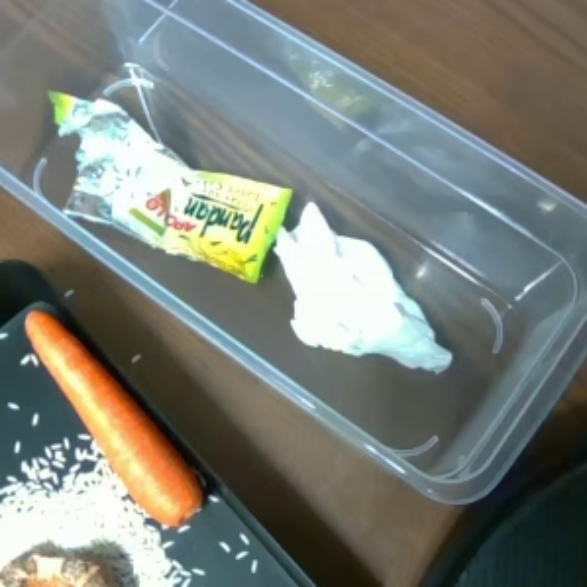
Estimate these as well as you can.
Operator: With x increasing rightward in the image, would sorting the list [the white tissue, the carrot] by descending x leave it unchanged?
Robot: yes
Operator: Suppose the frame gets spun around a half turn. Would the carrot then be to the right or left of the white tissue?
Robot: right
